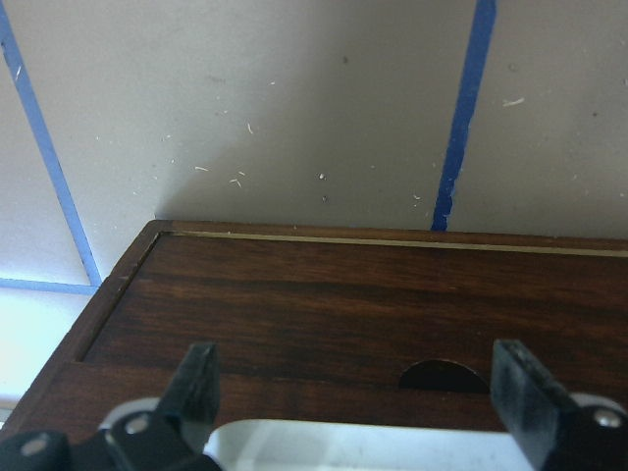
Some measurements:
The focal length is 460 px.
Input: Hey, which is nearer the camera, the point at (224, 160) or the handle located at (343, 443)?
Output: The handle located at (343, 443).
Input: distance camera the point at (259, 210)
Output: 28.3 centimeters.
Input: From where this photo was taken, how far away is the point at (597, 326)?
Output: 22.3 centimeters.
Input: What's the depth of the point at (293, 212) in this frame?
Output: 28.1 centimeters.
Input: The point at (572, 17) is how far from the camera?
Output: 20.3 centimeters.
